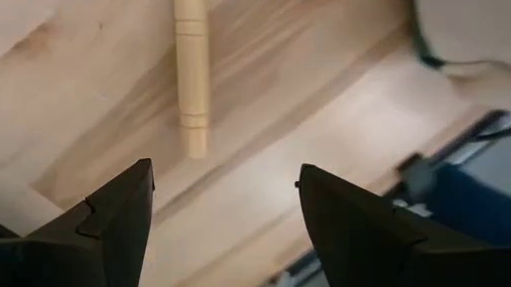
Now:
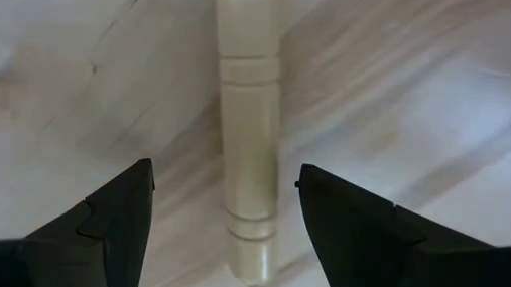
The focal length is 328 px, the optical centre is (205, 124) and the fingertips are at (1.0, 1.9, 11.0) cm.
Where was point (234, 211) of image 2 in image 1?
[183, 115]
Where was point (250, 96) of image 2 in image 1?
[195, 42]
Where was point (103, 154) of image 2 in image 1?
[102, 82]
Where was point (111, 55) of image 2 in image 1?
[111, 18]
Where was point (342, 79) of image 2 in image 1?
[244, 40]
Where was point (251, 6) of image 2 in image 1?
out of view
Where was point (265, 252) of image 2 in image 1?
[204, 136]
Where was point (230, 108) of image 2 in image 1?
[181, 50]
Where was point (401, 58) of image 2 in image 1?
[277, 30]
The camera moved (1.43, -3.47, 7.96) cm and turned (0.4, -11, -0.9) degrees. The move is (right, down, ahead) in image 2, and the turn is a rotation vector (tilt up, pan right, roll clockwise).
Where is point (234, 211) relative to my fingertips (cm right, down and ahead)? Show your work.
Match in image 1: (183, 115)
Lens distortion: small
Without the rotation = (183, 115) rotated by (-0.4, 11, 0.9) degrees = (246, 117)
Shift in y = 117 − 211 = -94 px
Pixels from centre = 117 − 124 = -7 px
Depth = (focal length × move down − pixels from centre × move ahead) / shift = (328 × (-3.47) − (-7) × 7.96) / (-94) = (-1138.16 − (-55.72)) / (-94) = -1082.44 / (-94) = 11.5 cm
Right of the camera = (x − centre x) × depth / focal length = (234 − 205) × 11.5 / 328 = 1.0 cm
Down from the camera = (y − centre y) × depth / focal length = (211 − 124) × 11.5 / 328 = 3.1 cm
From the fingertips = (right, down, depth) − fingertips = (1.0, 3.1, 11.5) − (1.0, 1.9, 11.0) = (0.0, 1.2, 0.5) cm
Would the fingertips close on that exact spot? maybe
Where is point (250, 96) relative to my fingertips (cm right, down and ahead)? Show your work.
Match in image 1: (195, 42)
Lens distortion: small
Without the rotation = (195, 42) rotated by (-0.4, 11, 0.9) degrees = (260, 44)
Shift in y = 44 − 96 = -52 px
Pixels from centre = 44 − 124 = -80 px
Depth = (focal length × move down − pixels from centre × move ahead) / shift = (328 × (-3.47) − (-80) × 7.96) / (-52) = (-1138.16 − (-636.8)) / (-52) = -501.36 / (-52) = 9.6 cm
Right of the camera = (x − centre x) × depth / focal length = (250 − 205) × 9.6 / 328 = 1.3 cm
Down from the camera = (y − centre y) × depth / focal length = (96 − 124) × 9.6 / 328 = -0.8 cm
From the fingertips = (right, down, depth) − fingertips = (1.3, -0.8, 9.6) − (1.0, 1.9, 11.0) = (0.3, -2.7, -1.4) cm
Would the fingertips close on that exact spot? no
